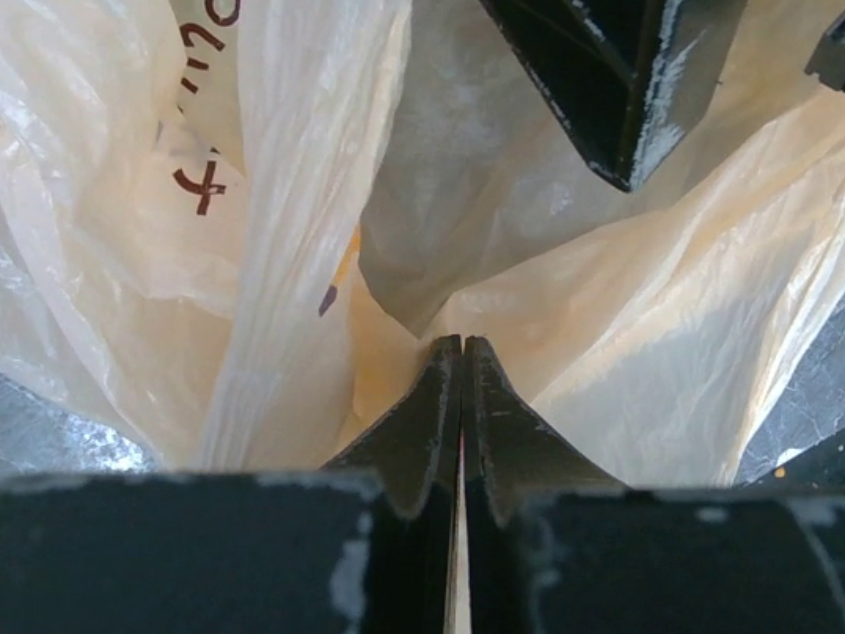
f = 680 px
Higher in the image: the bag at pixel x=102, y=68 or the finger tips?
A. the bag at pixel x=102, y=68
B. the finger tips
A
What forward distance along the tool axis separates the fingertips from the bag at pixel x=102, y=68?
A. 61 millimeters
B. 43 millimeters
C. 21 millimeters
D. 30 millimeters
B
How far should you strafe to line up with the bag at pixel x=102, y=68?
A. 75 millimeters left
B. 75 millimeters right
A
